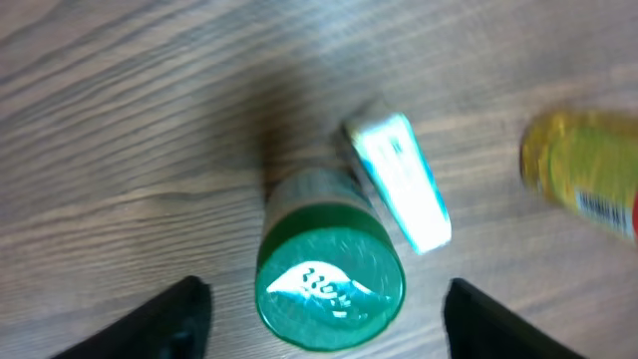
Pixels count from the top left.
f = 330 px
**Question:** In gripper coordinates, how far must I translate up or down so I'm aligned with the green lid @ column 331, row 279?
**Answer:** down: 2.1 cm

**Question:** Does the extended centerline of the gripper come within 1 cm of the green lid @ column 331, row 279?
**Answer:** nope

